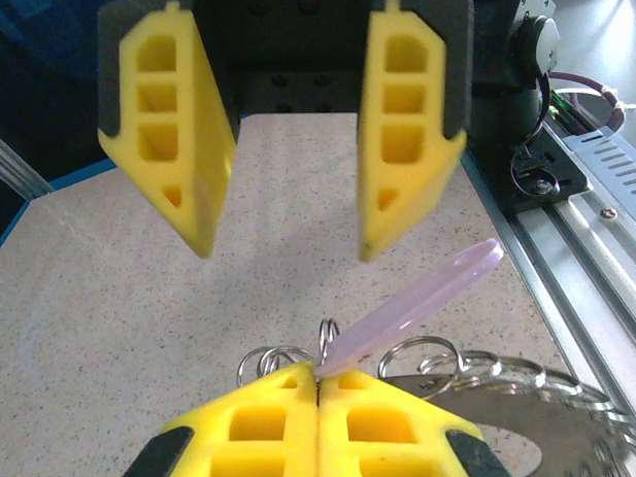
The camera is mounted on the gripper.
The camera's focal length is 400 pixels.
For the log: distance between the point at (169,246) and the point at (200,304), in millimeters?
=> Straight line: 117 mm.
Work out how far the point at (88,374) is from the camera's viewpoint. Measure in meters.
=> Estimated at 0.392 m.
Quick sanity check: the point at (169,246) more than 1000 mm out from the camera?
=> No
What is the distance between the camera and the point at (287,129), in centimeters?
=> Approximately 57.2 cm.
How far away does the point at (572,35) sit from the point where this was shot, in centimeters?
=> Somewhere near 48.8 cm.
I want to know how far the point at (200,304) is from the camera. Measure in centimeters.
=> Around 40.1 cm.
